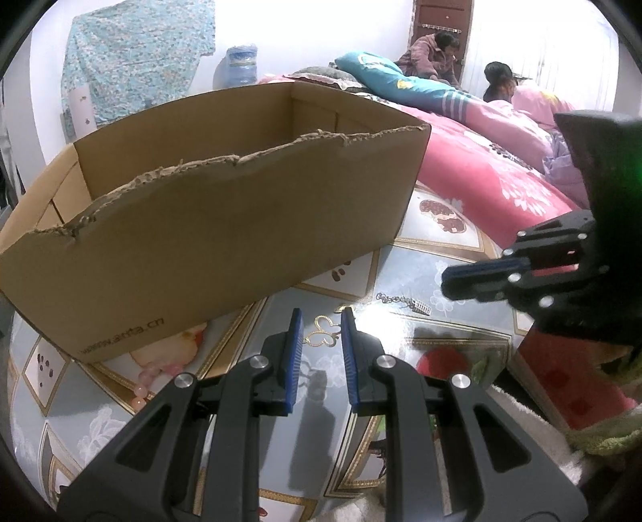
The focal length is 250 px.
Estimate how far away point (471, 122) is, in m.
0.538
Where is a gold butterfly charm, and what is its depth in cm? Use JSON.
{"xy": [328, 337], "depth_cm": 15.4}
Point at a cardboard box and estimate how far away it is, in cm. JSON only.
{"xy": [116, 258], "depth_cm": 8.4}
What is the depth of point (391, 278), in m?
0.194
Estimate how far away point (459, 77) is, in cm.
196.2
